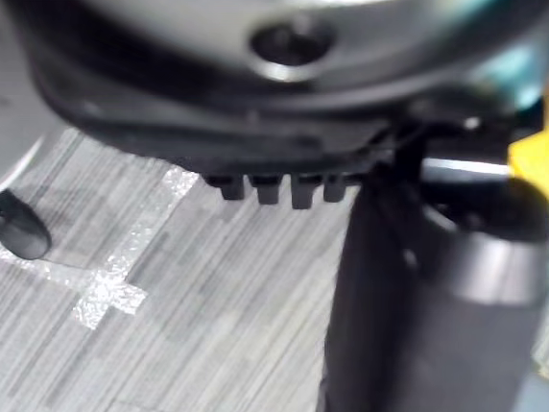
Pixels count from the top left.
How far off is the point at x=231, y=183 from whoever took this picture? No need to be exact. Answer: Estimated at 12 centimeters.
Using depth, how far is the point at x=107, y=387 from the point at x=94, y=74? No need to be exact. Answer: Approximately 78 centimeters.
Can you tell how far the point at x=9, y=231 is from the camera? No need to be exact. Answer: Depth: 53 centimeters.
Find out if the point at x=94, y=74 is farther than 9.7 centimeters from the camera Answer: nope
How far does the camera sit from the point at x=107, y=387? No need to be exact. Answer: Roughly 62 centimeters.
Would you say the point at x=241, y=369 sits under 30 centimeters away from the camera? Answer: nope
